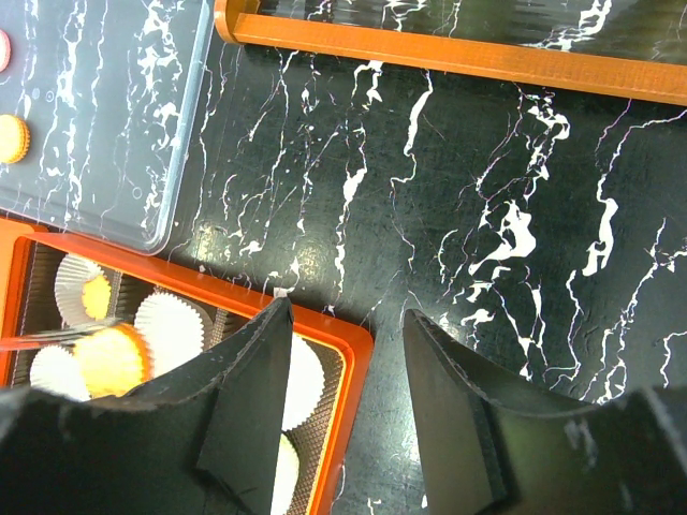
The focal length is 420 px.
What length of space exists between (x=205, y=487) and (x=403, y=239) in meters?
0.263

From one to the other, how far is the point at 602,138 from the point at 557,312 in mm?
118

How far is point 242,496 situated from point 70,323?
1.224 ft

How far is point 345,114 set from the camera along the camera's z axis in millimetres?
328

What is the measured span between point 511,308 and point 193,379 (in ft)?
0.838

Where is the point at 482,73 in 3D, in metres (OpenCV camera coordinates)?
(0.089, -0.125, 0.276)

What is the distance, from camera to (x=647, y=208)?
0.266 meters

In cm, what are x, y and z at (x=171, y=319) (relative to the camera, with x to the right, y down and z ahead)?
(-14.4, 4.6, 34.1)

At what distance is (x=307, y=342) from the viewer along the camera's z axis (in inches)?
12.22

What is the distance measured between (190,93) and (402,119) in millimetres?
191

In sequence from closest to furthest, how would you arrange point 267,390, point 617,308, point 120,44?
point 267,390 < point 617,308 < point 120,44

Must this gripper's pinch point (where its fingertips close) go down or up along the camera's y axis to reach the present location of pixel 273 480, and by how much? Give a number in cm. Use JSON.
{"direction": "down", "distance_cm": 4.3}

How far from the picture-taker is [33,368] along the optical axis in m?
0.391

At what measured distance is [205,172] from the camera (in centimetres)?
36.8

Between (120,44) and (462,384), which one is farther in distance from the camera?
(120,44)

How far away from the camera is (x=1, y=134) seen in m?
0.425

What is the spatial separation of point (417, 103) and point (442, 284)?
0.444 feet

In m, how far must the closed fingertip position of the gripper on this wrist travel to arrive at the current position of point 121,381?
0.144

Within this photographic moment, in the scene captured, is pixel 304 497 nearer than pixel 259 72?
Yes

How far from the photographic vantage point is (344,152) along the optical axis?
32.9cm

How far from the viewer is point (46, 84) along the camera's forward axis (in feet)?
1.392

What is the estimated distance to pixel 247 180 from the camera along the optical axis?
0.356 m

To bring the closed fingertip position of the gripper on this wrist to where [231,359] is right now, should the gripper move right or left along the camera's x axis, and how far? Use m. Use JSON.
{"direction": "left", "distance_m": 0.024}

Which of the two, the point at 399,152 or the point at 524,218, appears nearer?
the point at 524,218

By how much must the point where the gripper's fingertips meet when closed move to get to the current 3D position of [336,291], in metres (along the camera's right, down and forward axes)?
(-0.007, 0.004, 0.184)

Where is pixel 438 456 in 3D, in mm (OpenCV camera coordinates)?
(19, 42, 89)

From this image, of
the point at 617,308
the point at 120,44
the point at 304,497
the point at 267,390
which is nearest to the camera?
the point at 267,390
